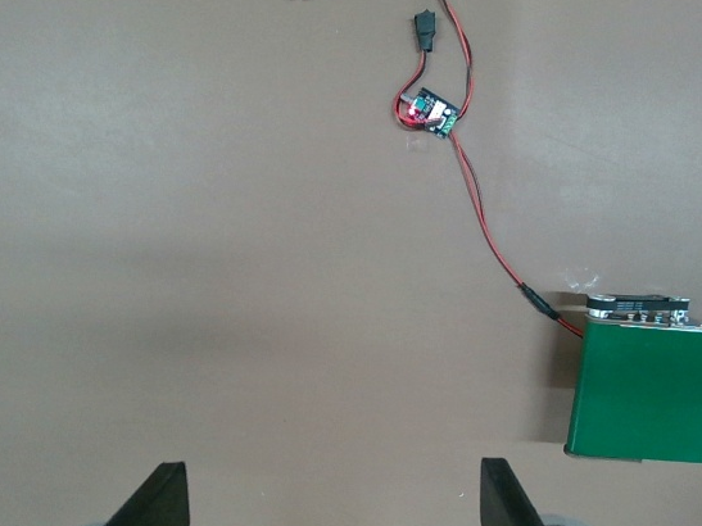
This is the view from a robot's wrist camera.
The estimated depth of point x=94, y=303 from the camera is 592 mm.
The estimated depth of the small circuit board at pixel x=429, y=112 from the camera is 538 mm.
The estimated depth of point x=406, y=94 from the camera is 542 mm.
